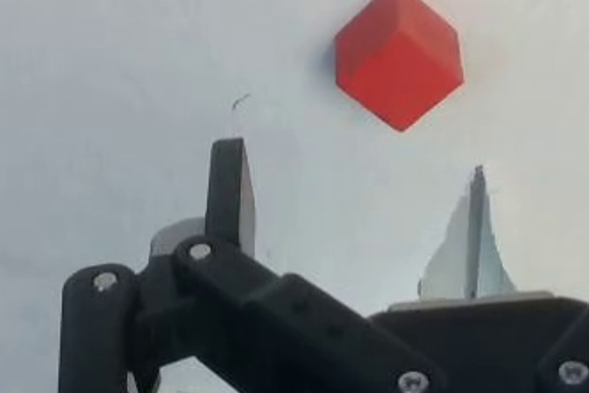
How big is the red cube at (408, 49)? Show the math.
Physical size ≈ 6.7 cm
Edges: (356, 99), (442, 18)
Size in the image = √((442 − 356)² + (99 − 18)²) = 118 px
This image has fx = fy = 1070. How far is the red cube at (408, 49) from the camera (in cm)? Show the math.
Depth = focal length × physical size ÷ size in the image = 1070 × 6.7 ÷ 118 = 60.8 cm
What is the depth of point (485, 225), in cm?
70.3
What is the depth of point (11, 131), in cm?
67.1
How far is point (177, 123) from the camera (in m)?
0.661
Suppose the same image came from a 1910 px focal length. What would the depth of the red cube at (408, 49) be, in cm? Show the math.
Depth = focal length × physical size ÷ size in the image = 1910 × 6.7 ÷ 118 = 108.4 cm
